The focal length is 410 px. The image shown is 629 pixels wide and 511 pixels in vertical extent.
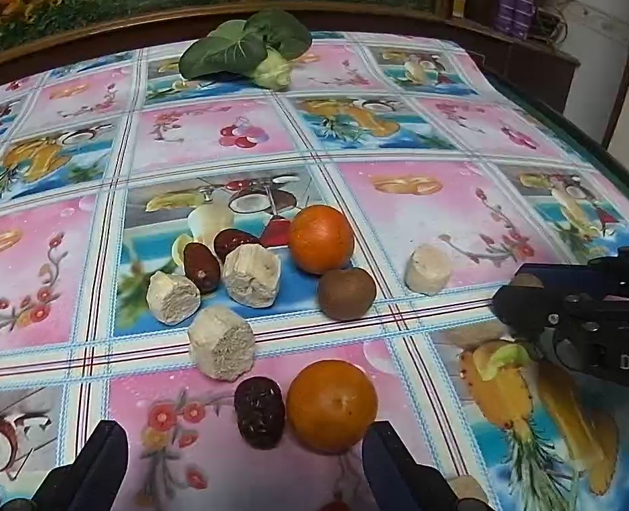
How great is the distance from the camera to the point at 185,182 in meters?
0.261

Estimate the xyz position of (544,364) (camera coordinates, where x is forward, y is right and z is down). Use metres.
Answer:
(0.176, 0.115, 0.048)

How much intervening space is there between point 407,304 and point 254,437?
10.1 cm

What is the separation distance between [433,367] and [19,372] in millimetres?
185

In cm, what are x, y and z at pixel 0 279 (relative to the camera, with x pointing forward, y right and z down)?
(18.6, -17.7, 0.8)

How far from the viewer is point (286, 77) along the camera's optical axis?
39.3cm

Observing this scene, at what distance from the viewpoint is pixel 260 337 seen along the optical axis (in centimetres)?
17.4

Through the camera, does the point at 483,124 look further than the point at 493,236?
Yes

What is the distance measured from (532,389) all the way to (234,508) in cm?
13.9

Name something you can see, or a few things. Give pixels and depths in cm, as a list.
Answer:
- dark red date (260,412): 13.2 cm
- brown kiwi-like fruit (347,293): 17.4 cm
- leafy green vegetable (250,49): 38.2 cm
- round pale slice (429,268): 19.8 cm

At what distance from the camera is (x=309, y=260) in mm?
190

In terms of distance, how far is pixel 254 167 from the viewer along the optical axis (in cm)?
27.9

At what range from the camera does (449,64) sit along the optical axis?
526 millimetres

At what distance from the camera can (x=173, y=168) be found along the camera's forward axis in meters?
0.275

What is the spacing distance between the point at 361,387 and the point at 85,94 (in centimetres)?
45.6

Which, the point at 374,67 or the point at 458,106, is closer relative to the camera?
the point at 458,106

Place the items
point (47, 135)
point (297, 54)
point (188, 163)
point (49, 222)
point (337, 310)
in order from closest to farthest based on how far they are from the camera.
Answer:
1. point (337, 310)
2. point (49, 222)
3. point (188, 163)
4. point (47, 135)
5. point (297, 54)

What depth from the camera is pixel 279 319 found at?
18.3 centimetres
